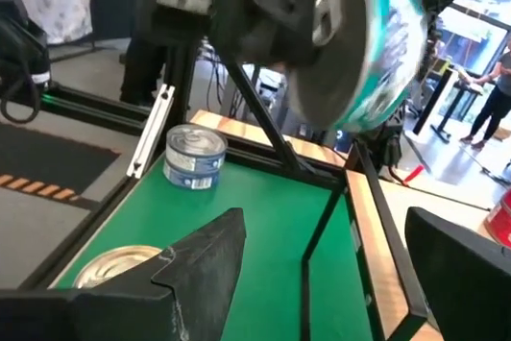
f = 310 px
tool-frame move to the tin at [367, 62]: Right 1.8 cm; up 5.1 cm; forward 5.1 cm.
